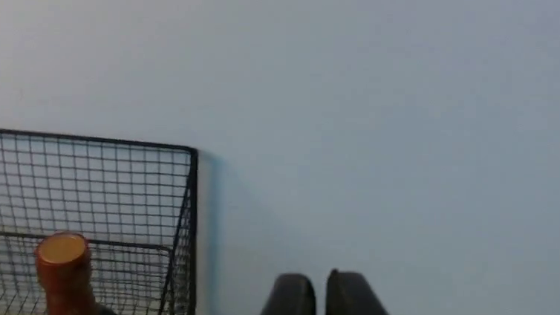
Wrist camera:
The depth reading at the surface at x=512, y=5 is 50.1cm.
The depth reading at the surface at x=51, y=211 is 67.5cm.
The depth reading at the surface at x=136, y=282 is 72.7cm.
